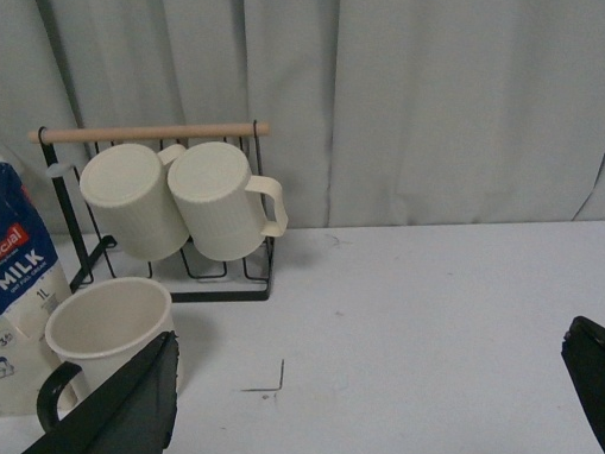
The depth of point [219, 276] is 54.4 cm.
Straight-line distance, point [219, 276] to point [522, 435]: 34.0 cm.
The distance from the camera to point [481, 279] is 53.7 cm.
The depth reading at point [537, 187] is 59.3 cm.
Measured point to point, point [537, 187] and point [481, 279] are 15.6 cm apart.
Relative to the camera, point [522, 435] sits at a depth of 36.6 cm.
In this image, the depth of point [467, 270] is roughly 55.3 cm.
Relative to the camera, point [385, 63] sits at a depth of 49.3 cm.
